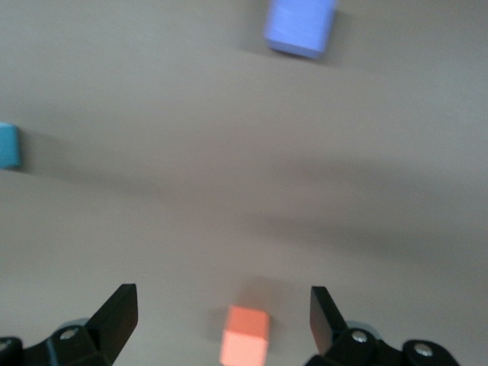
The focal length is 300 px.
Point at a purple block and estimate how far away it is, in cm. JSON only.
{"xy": [301, 26], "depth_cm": 30.5}
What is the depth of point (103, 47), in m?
0.385
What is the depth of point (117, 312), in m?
0.127
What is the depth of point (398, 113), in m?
0.377
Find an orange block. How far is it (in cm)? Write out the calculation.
Location: (245, 335)
Edge pixels: (222, 334), (268, 340)
Span in pixels = sqrt((268 - 222)**2 + (340 - 334)**2) = 46 px
Real span ~ 6.7 cm
Depth = focal length * real span / span in pixels = 300 * 6.7 / 46 = 43.7 cm
